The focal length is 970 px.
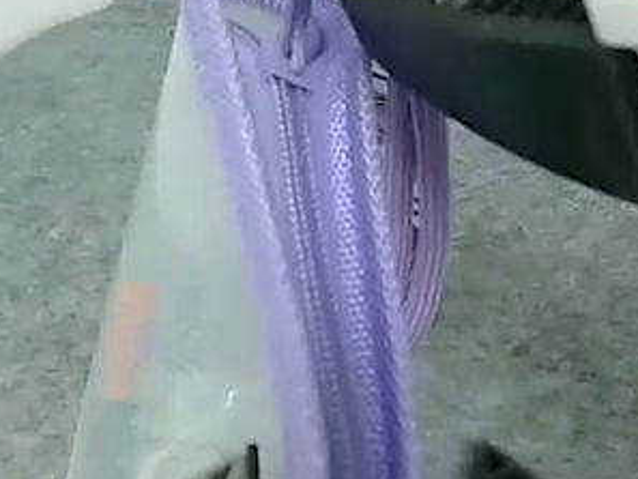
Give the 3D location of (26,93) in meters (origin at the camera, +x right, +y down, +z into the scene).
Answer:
(-0.144, -0.072, 0.492)

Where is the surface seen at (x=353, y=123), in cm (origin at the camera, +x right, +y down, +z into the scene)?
(0.5, -1.8, 15.2)

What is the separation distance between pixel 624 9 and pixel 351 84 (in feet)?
0.208

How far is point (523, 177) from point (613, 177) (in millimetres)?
343

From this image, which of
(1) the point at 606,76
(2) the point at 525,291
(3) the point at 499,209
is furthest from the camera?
(3) the point at 499,209

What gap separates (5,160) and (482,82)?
37.7 centimetres

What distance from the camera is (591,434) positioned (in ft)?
1.120

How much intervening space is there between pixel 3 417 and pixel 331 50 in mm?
245

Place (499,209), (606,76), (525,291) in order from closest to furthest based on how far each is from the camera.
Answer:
1. (606,76)
2. (525,291)
3. (499,209)

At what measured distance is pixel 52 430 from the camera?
1.135 feet

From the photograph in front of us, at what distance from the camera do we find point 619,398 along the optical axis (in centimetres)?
35.3

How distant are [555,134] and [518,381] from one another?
262mm

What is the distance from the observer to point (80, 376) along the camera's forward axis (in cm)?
36.3

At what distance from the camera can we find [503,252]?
16.10 inches

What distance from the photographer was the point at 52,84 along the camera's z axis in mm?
498

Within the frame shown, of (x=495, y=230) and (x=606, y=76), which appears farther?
(x=495, y=230)

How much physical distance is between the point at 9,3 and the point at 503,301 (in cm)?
29.9

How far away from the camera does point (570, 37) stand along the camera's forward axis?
0.102m

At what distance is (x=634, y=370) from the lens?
36.3 centimetres

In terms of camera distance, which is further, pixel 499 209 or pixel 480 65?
pixel 499 209

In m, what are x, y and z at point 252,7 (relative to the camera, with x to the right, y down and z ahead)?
(-0.011, -0.038, 0.163)

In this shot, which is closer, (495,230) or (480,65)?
(480,65)

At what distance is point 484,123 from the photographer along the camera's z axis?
120mm
